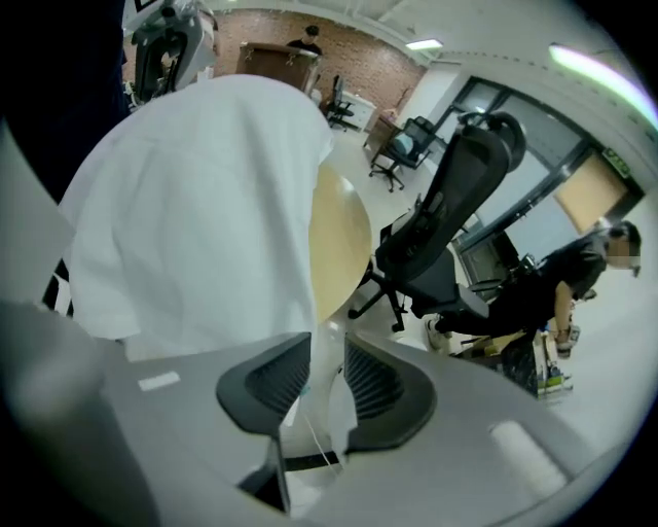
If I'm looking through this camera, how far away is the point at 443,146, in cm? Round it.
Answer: 226 centimetres.
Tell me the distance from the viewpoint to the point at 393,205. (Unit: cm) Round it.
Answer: 197 centimetres.
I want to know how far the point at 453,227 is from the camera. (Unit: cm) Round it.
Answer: 38 centimetres.
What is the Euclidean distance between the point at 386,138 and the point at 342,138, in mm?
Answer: 1038 millimetres.
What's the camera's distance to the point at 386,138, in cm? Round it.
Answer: 207 centimetres.
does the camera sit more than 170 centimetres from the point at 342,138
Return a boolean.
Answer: True
